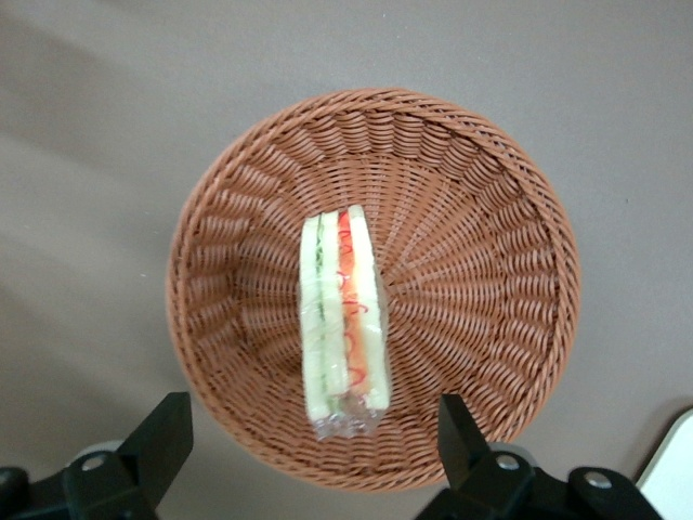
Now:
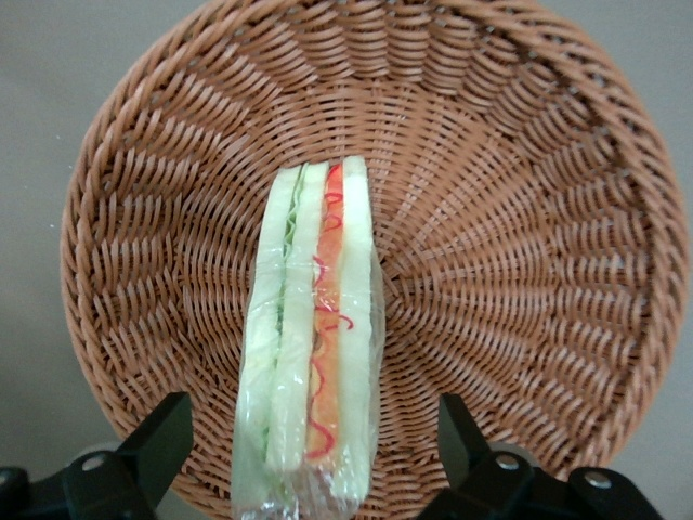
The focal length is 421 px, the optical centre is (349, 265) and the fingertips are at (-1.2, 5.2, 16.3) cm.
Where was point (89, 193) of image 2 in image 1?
[186, 246]
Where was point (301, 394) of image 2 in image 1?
[342, 351]
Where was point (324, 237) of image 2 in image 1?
[342, 259]
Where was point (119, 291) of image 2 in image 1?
[203, 313]
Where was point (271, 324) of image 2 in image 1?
[316, 314]
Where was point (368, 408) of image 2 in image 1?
[383, 357]
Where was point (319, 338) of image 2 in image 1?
[348, 320]
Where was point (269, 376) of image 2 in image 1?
[320, 343]
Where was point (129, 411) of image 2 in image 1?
[217, 396]
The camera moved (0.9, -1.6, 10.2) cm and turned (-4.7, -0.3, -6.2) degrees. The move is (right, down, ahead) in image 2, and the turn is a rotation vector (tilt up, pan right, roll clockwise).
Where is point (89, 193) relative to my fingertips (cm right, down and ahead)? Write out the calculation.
In image 1: (186, 246)
Lens distortion: small
With the camera's turn undone = (186, 246) rotated by (4.7, 0.3, 6.2) degrees = (192, 194)
Shift in x = 192 - 89 = 103 px
Pixels from centre = 192 - 349 = -157 px
Depth = (focal length * move right - pixels from centre * move ahead) / shift = (421 * 0.9 - (-157) * 10.2) / 103 = (378.9 - (-1601.4)) / 103 = 1980.3 / 103 = 19.2 cm
Right of the camera = (x - centre x) * depth / focal length = (89 - 349) * 19.2 / 421 = -11.9 cm
Down from the camera = (y - centre y) * depth / focal length = (193 - 265) * 19.2 / 421 = -3.3 cm
Offset = (right, down, depth) - fingertips = (-11.9, -3.3, 19.2) - (-1.2, 5.2, 16.3) = (-10.7, -8.5, 2.9) cm
Between the fingers? no
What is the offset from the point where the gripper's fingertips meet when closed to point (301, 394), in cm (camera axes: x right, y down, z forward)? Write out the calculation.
In image 1: (342, 351)
Lens distortion: small
With the camera's turn undone = (342, 351) rotated by (4.7, 0.3, 6.2) degrees = (337, 314)
Shift in y = 314 - 394 = -80 px
Pixels from centre = 314 - 265 = 49 px
Depth = (focal length * move down - pixels from centre * move ahead) / shift = (421 * (-1.6) - 49 * 10.2) / (-80) = (-673.6 - 499.8) / (-80) = -1173.4 / (-80) = 14.7 cm
Right of the camera = (x - centre x) * depth / focal length = (301 - 349) * 14.7 / 421 = -1.7 cm
Down from the camera = (y - centre y) * depth / focal length = (394 - 265) * 14.7 / 421 = 4.5 cm
Offset = (right, down, depth) - fingertips = (-1.7, 4.5, 14.7) - (-1.2, 5.2, 16.3) = (-0.5, -0.7, -1.6) cm
Between the fingers? maybe
